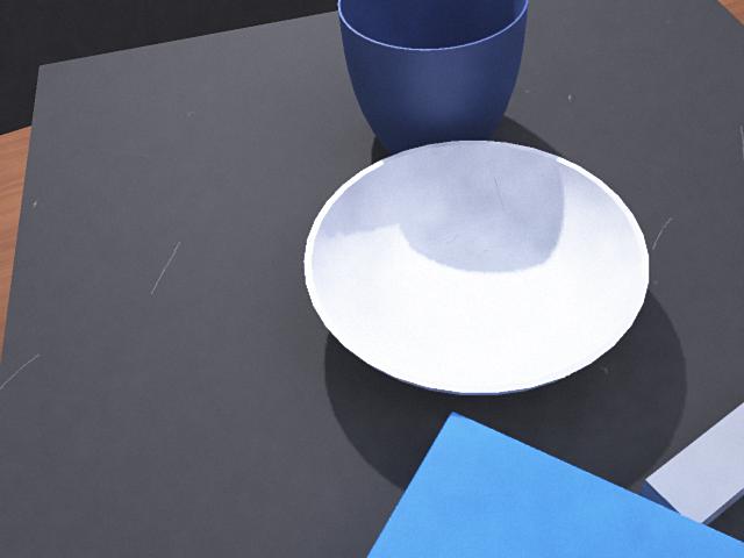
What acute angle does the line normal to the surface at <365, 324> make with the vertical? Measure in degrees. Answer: 36 deg.
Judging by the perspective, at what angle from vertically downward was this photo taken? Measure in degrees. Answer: 41 deg.
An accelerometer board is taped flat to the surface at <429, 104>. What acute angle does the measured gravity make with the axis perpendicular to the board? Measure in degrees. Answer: 86 deg.
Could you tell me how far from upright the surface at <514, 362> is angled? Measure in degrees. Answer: 64 deg.
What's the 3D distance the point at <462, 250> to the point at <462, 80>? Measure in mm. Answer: 81 millimeters.
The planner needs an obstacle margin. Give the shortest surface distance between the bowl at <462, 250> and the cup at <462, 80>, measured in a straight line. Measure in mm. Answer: 9 millimeters.
